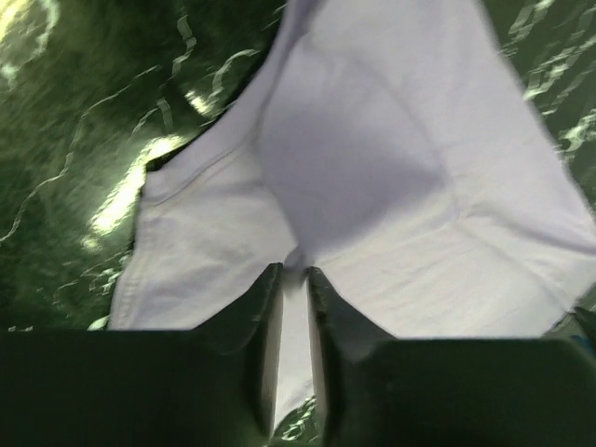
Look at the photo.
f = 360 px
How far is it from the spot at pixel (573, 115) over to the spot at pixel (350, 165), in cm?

24.8 centimeters

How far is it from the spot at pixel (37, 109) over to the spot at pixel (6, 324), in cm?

13.6 centimeters

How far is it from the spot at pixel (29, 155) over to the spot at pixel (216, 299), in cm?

14.7 centimeters

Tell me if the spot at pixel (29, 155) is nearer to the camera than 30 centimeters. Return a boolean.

True

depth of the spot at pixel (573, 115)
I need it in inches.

13.5 inches

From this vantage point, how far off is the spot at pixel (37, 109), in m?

0.171 meters

